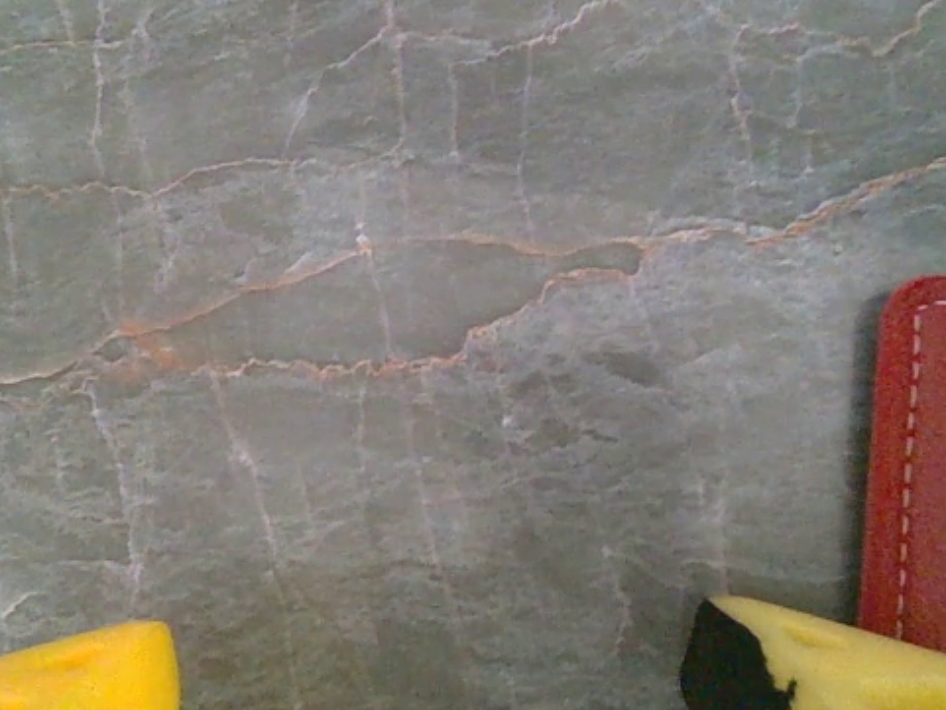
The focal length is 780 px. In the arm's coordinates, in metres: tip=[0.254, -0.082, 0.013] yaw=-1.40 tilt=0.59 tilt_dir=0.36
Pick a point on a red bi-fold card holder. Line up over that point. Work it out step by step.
Red bi-fold card holder: pixel (939, 419)
Going straight down, the gripper lands at: (441, 628)
Offset right in the image ≈ 0.060 m
Offset up in the image ≈ 0.026 m
Image right, in the arm's axes = (cos(yaw), sin(yaw)) = (cos(-1.40), sin(-1.40)) = (0.170, -0.985)
Image up, in the arm's axes = (-sin(yaw), cos(yaw)) = (0.985, 0.170)
Move = offset right × image right + offset up × image up = 0.060 × (0.170, -0.985) + 0.026 × (0.985, 0.170) = (0.036, -0.055) m
New position = tip + move = (0.254, -0.082) + (0.036, -0.055) = (0.290, -0.137) m
Distance to move = √(0.036² + (-0.055)²) = 0.066 m
Lined up before the move (within 0.02 m)? 0.066 ≥ 0.02, so no
